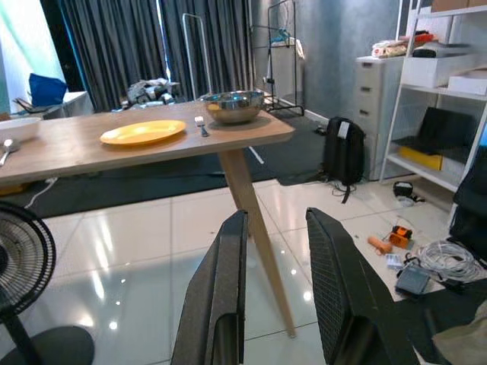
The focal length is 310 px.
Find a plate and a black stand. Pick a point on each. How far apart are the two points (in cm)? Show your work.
Plate: pixel (148, 132), depth ≈ 80.7 cm
Black stand: pixel (62, 345), depth ≈ 99.4 cm
Offset across the image ≈ 74.6 cm
Depth offset = 99.4 - 80.7 = 18.7 cm
Straight-line distance = √(offset across the image² + depth offset²) = √(74.6² + 18.7²) = 76.9 cm
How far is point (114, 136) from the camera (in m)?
0.760
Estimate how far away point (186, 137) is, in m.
0.725
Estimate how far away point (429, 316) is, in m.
0.967
